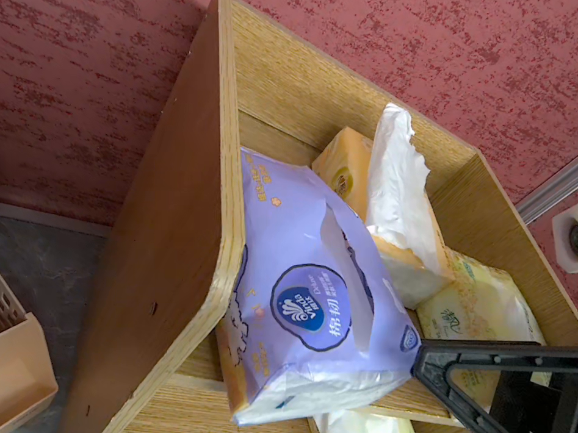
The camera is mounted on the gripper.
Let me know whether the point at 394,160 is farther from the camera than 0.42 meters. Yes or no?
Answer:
No.
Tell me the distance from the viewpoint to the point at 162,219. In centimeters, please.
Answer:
26.4 centimeters.
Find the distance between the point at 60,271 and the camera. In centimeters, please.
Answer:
53.2 centimeters.
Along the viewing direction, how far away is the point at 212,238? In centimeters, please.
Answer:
17.1 centimeters.
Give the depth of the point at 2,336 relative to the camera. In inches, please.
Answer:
14.6 inches.
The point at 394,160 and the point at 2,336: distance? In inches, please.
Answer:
15.1 inches.
